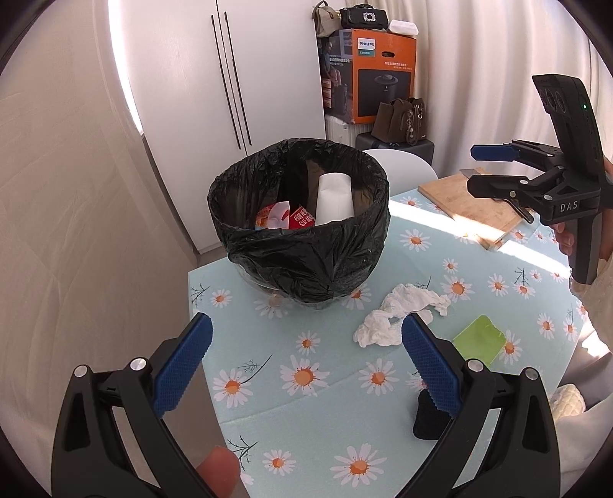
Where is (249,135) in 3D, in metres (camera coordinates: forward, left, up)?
(1.153, 0.304, 0.615)

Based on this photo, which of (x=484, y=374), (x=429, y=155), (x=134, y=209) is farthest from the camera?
(x=429, y=155)

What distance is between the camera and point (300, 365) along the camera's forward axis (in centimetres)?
30.6

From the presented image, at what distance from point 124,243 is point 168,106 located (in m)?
0.77

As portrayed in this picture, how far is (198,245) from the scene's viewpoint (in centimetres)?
147.7

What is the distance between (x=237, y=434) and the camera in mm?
236

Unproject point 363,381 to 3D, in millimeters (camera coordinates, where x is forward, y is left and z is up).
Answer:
(280, -79, -181)

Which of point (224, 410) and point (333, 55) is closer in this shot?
point (224, 410)

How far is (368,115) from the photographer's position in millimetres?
1063

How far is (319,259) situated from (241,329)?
7.89 inches

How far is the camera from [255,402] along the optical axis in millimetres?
270

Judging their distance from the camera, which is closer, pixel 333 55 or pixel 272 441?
pixel 272 441

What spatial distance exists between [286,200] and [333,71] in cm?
102.6

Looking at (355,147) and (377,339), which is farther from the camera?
(355,147)

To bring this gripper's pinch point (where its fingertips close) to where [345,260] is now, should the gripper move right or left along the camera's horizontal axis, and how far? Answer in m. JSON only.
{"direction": "right", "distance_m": 0.045}

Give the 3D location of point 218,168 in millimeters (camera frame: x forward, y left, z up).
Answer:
(1200, 485, 450)

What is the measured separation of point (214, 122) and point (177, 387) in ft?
4.11

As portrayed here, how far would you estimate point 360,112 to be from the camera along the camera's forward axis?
1.04 meters

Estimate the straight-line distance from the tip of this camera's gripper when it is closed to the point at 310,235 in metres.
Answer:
0.10

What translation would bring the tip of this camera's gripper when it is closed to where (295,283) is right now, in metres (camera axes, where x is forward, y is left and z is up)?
(0.115, 0.011, -0.001)

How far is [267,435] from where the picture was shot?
0.24 m

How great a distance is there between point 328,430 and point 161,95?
1335mm

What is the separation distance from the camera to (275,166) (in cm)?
39.0

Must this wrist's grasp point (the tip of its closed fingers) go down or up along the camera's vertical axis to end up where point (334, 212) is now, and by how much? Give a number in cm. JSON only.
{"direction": "up", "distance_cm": 8.9}

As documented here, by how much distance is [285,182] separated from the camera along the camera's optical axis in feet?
1.37

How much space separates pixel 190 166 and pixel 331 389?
124.2 centimetres

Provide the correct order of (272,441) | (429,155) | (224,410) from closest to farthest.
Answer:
(272,441), (224,410), (429,155)
